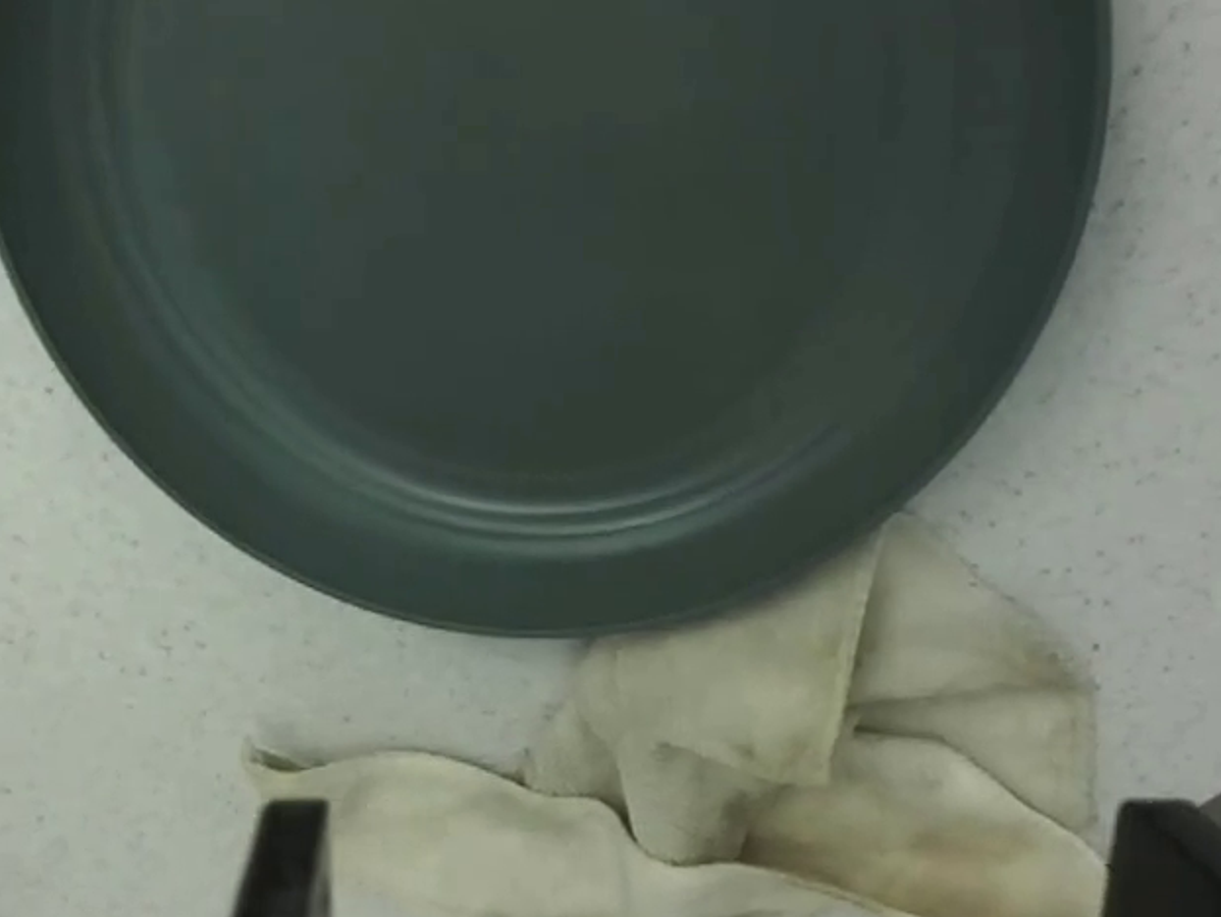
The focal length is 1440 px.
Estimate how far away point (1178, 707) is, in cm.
40.4
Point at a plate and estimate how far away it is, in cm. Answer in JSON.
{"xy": [546, 207], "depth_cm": 35.2}
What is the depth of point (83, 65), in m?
0.35
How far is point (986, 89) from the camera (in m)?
0.31
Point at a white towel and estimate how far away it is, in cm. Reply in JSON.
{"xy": [721, 788], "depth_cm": 41.1}
